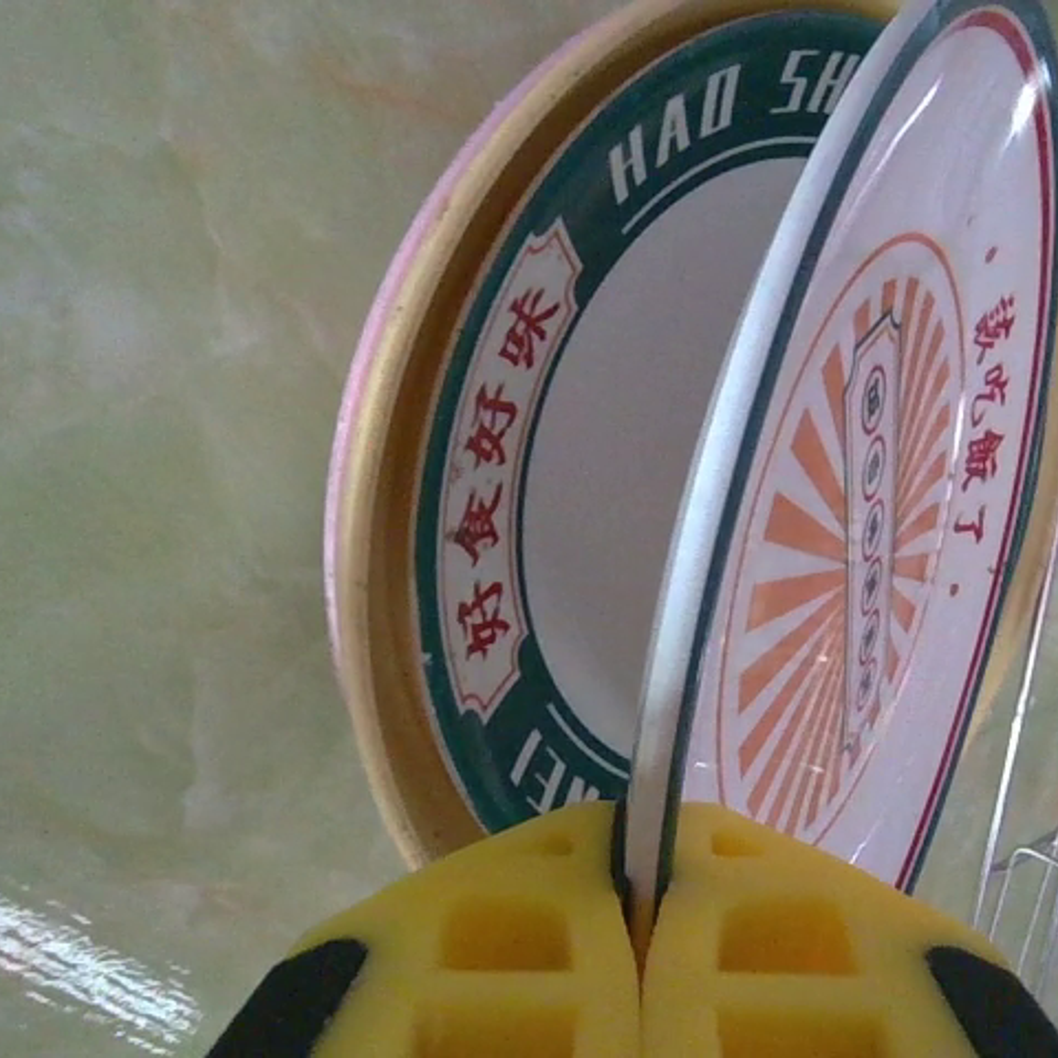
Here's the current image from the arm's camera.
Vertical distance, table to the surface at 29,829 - 0 cm
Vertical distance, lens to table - 15 cm
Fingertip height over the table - 8 cm
